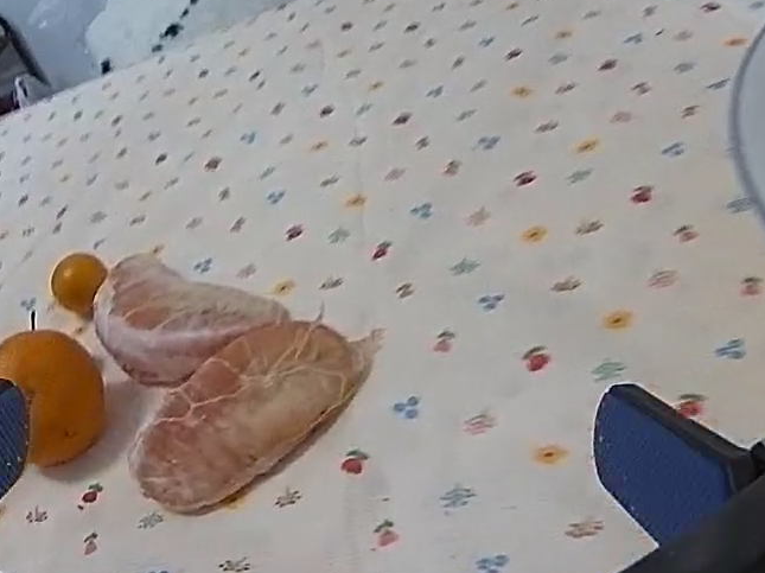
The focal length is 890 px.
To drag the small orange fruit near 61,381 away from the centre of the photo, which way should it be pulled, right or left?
left
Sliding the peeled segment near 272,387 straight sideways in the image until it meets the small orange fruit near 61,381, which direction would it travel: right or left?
left
